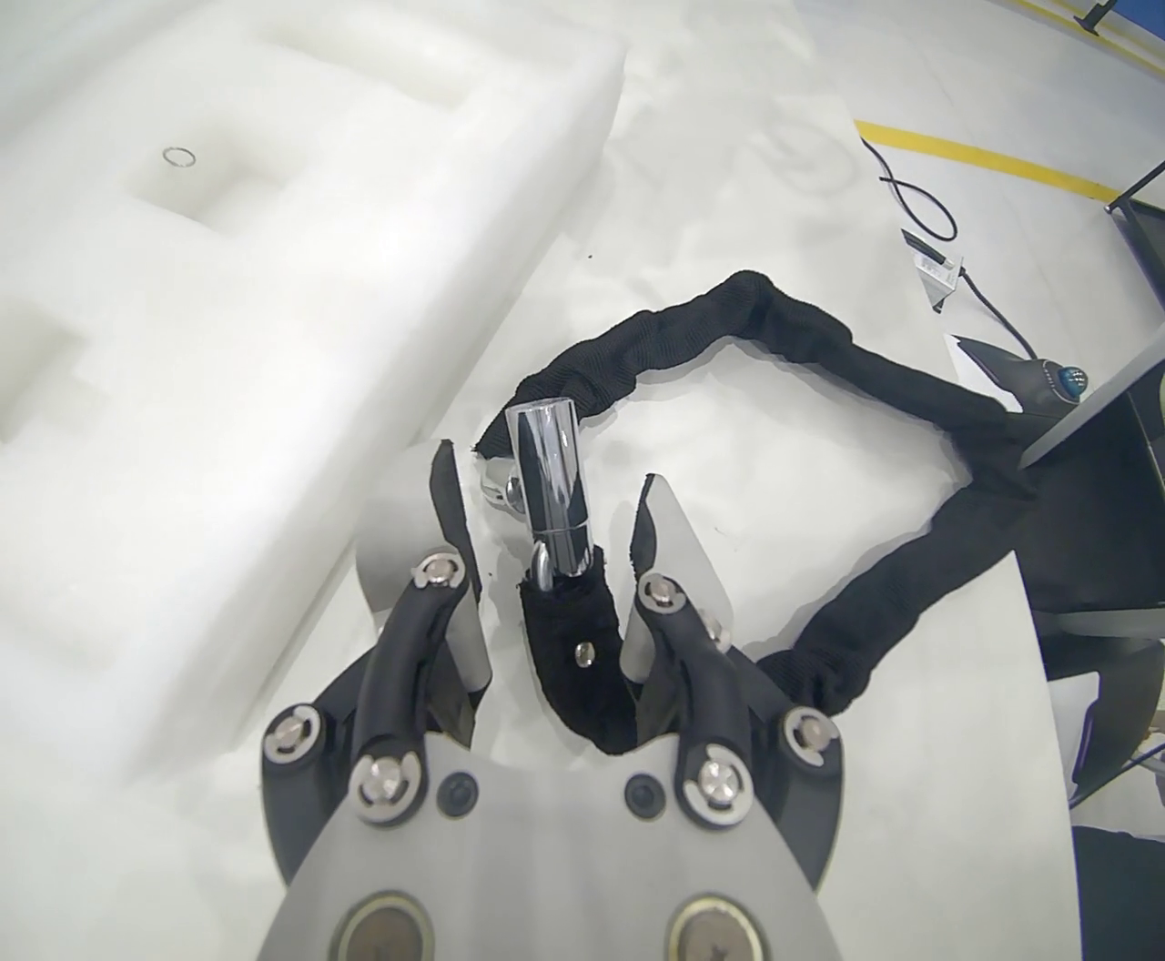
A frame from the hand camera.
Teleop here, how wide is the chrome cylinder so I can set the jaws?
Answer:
17 mm
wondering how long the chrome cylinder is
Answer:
48 mm
